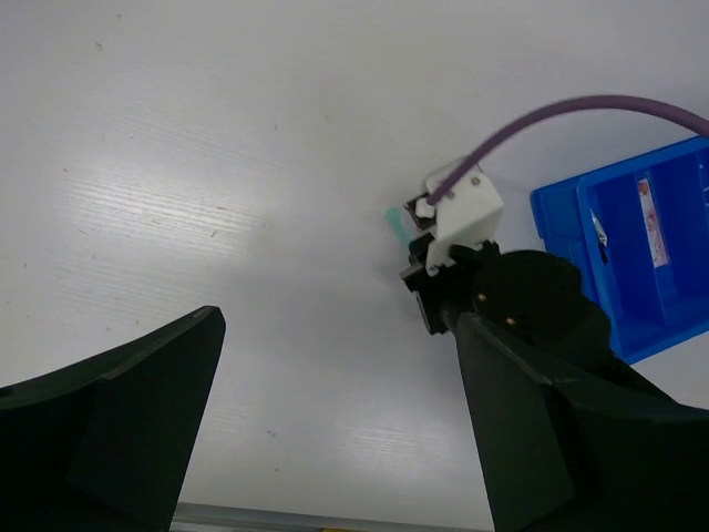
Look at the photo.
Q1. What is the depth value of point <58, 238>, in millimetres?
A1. 392 millimetres

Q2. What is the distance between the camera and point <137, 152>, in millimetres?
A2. 401 millimetres

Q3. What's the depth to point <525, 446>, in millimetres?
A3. 93 millimetres

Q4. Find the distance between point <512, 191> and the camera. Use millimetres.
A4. 486 millimetres

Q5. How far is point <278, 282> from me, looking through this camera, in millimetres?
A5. 437 millimetres

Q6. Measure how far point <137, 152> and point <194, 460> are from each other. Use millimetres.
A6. 304 millimetres

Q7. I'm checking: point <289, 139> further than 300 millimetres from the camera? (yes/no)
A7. Yes

